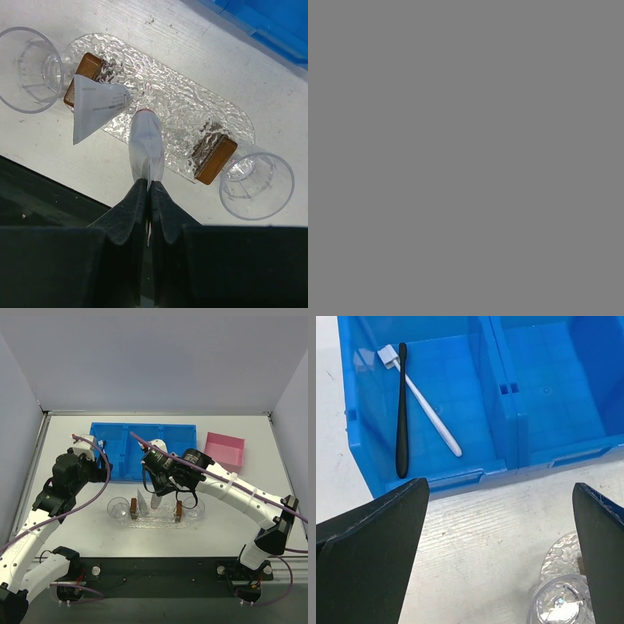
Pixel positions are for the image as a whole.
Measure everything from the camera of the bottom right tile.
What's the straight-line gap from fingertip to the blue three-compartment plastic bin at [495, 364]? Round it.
Around 18 centimeters.
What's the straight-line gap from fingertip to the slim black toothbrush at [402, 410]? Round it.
Around 28 centimeters.
